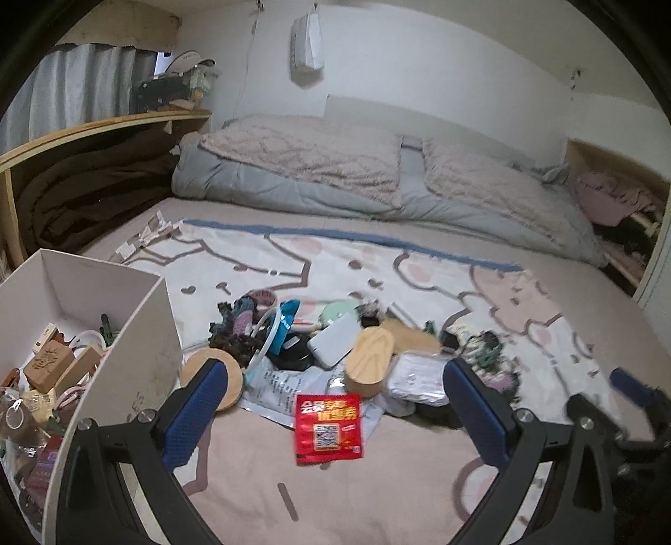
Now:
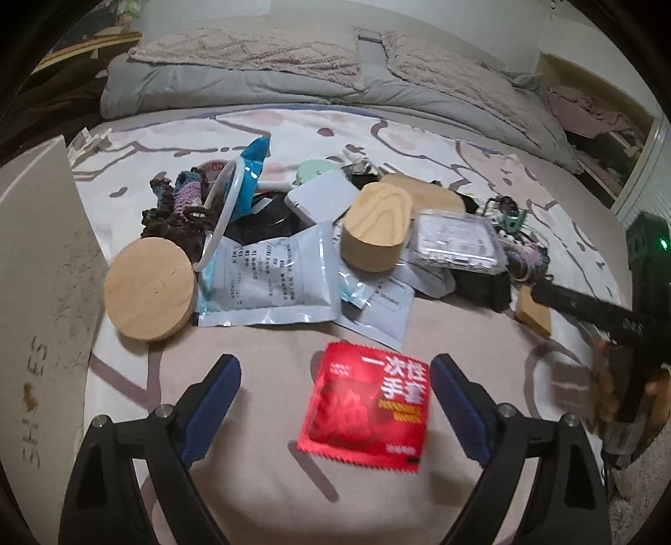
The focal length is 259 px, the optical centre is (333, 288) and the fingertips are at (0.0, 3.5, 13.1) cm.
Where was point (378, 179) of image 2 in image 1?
[379, 323]
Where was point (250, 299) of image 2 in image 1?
[267, 403]
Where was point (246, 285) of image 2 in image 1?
[267, 394]
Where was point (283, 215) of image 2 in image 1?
[306, 353]
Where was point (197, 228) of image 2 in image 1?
[247, 347]
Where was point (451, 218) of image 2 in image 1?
[427, 357]
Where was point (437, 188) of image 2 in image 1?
[421, 332]
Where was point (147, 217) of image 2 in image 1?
[214, 329]
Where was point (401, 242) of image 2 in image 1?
[381, 379]
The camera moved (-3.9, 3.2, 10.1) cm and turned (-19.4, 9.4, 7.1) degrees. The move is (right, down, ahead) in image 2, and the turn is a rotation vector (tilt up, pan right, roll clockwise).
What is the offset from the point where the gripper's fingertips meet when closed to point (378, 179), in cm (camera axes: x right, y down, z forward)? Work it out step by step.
Same point in image 1: (379, 323)
Lens distortion: too large to triangulate
Depth ≈ 22.8 cm
Right of the camera ≈ 4.3 cm
Down from the camera ≈ -10.4 cm
Offset = (right, down, depth) − fingertips = (4.3, -10.4, 22.8) − (0.0, 3.5, 13.1) = (4.3, -13.9, 9.7) cm
Would the fingertips close on that exact spot? no
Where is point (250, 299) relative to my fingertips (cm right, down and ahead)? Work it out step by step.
Same point in image 1: (267, 403)
Lens distortion: too large to triangulate
Depth ≈ 15.1 cm
Right of the camera ≈ -5.0 cm
Down from the camera ≈ 0.7 cm
Offset = (right, down, depth) − fingertips = (-5.0, 0.7, 15.1) − (0.0, 3.5, 13.1) = (-5.0, -2.8, 2.0) cm
Would the fingertips close on that exact spot? no
